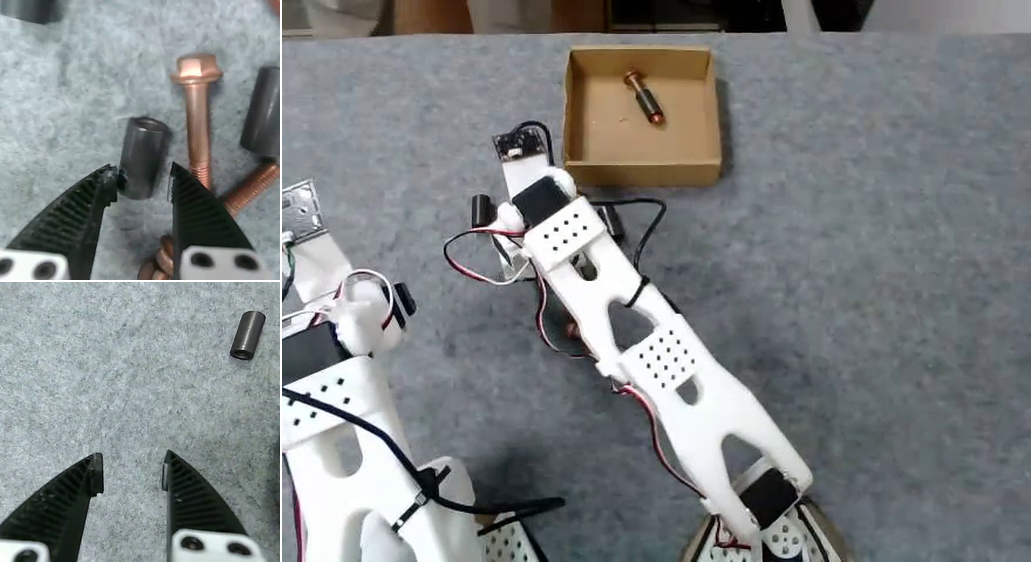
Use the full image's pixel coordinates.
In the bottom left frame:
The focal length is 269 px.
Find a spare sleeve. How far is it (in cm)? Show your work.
Position in the image: (248, 333)
Edges: (237, 331), (259, 338)
Span in the image = √((259 − 237)² + (338 − 331)²) = 23 px
Actual span ≈ 1.6 cm
Depth = focal length × actual span ÷ span in the image = 269 × 1.6 ÷ 23 = 18.7 cm
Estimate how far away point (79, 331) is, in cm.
20.6
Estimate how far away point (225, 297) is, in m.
0.21
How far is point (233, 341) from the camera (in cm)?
19.8
